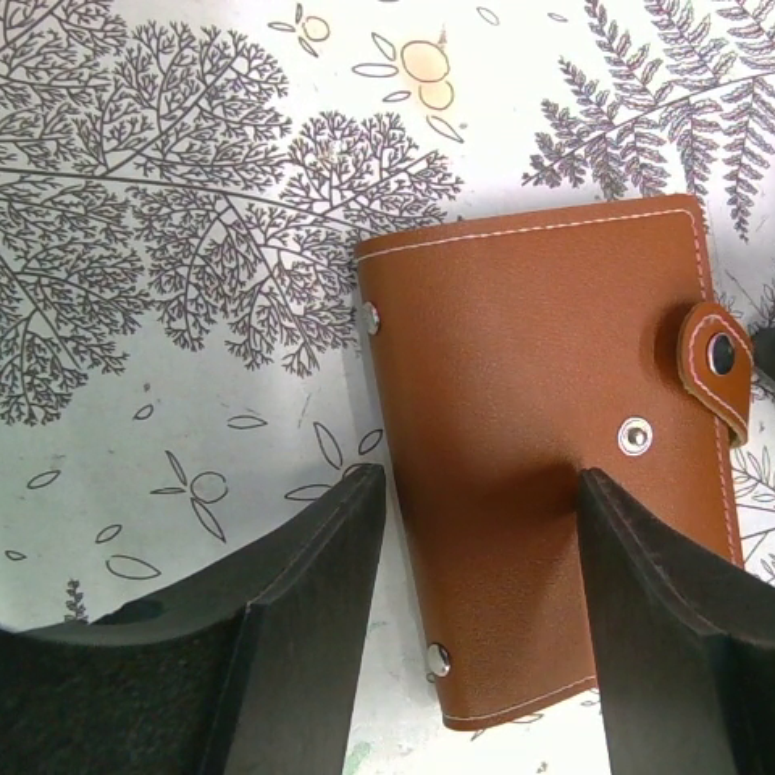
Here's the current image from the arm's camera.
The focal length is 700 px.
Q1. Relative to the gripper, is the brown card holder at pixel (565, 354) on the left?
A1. No.

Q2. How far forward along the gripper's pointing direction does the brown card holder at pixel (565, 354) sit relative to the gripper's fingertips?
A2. Looks like 2.1 centimeters.

